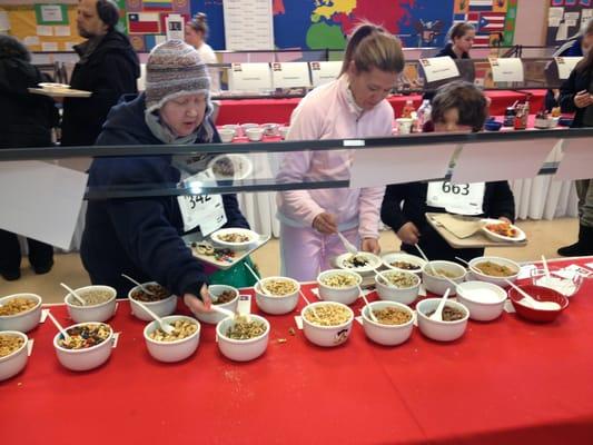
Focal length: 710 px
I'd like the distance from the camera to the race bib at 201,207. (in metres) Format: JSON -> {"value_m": 2.51}
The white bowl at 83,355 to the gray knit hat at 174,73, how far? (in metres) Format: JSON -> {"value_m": 0.88}
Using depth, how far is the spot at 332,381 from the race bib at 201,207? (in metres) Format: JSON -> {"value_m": 0.86}
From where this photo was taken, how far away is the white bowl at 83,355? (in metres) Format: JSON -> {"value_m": 1.95}
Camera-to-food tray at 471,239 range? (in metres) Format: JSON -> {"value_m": 2.52}
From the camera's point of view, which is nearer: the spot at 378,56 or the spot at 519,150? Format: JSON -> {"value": "spot at 519,150"}
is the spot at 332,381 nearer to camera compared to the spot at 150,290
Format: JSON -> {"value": true}
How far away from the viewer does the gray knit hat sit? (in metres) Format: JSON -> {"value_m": 2.18}
